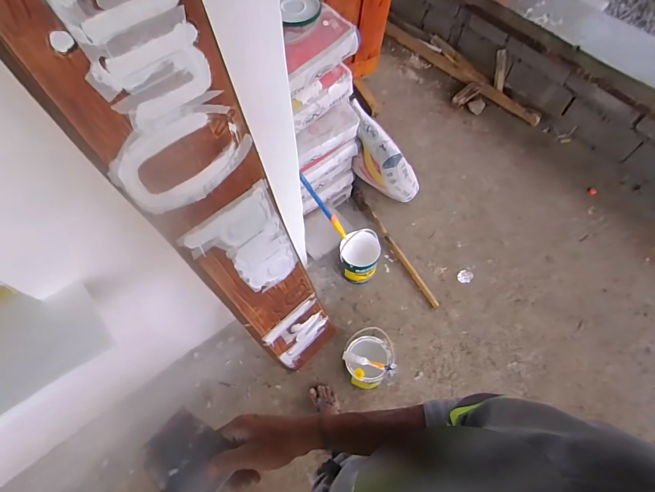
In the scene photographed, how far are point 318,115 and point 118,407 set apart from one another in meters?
1.283

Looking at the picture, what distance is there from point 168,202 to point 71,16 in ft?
0.926

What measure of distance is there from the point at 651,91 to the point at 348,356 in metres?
1.623

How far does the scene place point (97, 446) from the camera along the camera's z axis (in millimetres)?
1333

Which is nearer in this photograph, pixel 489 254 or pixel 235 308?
pixel 235 308

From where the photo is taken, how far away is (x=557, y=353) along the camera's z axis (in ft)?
4.951

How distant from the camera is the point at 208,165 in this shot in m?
0.637

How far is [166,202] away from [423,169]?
172.1cm

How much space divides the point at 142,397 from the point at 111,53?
1305 mm

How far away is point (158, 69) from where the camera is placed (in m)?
0.493

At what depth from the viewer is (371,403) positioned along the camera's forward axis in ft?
4.729

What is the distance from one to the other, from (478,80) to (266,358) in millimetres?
1966

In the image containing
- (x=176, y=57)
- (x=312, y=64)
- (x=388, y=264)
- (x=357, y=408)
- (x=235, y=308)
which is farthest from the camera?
(x=388, y=264)

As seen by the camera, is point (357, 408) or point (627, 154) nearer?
point (357, 408)

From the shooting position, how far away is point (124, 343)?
138.0cm

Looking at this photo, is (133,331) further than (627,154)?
No

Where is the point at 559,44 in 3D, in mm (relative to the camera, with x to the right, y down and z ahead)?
(1071, -930, 1709)

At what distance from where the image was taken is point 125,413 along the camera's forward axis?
1.367 m

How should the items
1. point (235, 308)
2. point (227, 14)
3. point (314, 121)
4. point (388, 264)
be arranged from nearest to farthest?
point (227, 14), point (235, 308), point (314, 121), point (388, 264)

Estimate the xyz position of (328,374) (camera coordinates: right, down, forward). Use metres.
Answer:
(0.003, 0.515, 1.482)

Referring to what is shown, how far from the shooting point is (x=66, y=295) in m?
0.860

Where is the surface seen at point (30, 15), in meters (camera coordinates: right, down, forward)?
(-0.305, -0.237, 0.380)

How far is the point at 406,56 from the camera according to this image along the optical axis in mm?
2387
